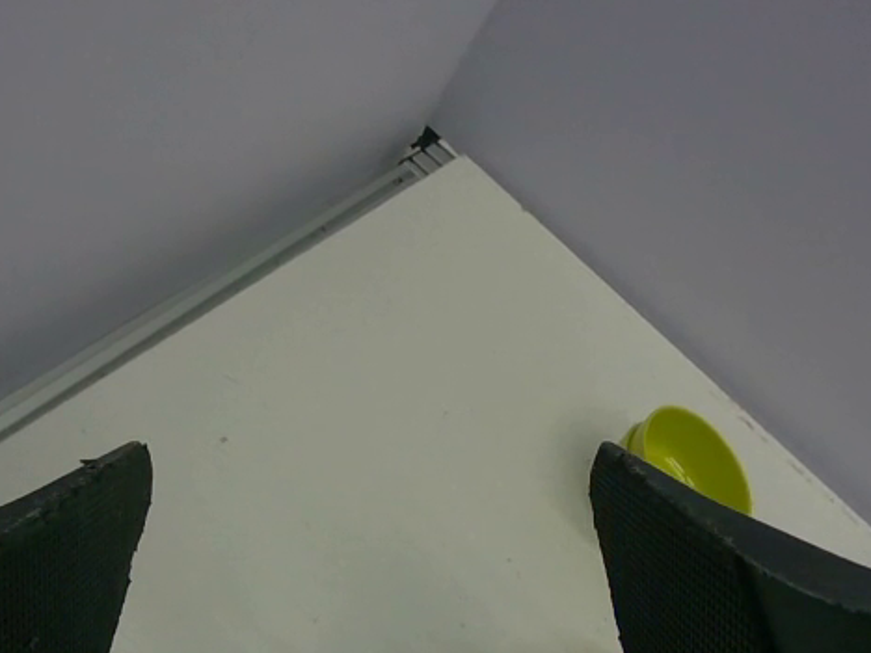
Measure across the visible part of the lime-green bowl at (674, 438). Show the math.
Actual size ≈ 10.1 cm
Opposite edges: (643, 421), (747, 483)
Apparent size = √((747 - 643)² + (483 - 421)²) = 121 px
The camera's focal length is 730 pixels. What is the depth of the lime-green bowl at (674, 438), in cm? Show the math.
Distance = focal length · actual size / apparent size = 730 · 10.1 / 121 = 60.9 cm
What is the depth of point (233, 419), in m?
0.49
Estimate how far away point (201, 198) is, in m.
0.51
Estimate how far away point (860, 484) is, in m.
0.77
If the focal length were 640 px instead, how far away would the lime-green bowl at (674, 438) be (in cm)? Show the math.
Distance = focal length · actual size / apparent size = 640 · 10.1 / 121 = 53.4 cm
